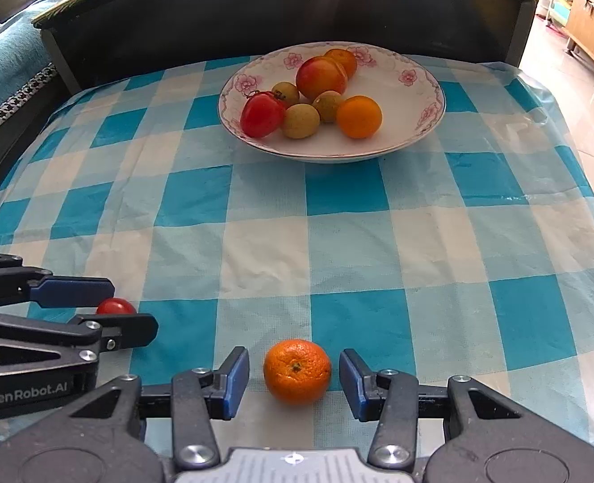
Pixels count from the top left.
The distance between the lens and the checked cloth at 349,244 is twenty centimetres.
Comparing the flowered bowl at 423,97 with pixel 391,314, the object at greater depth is the flowered bowl at 423,97.
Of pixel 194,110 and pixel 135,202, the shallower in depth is pixel 135,202.
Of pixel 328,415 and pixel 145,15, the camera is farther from pixel 145,15.
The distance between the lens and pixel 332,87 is twenty-five centimetres.
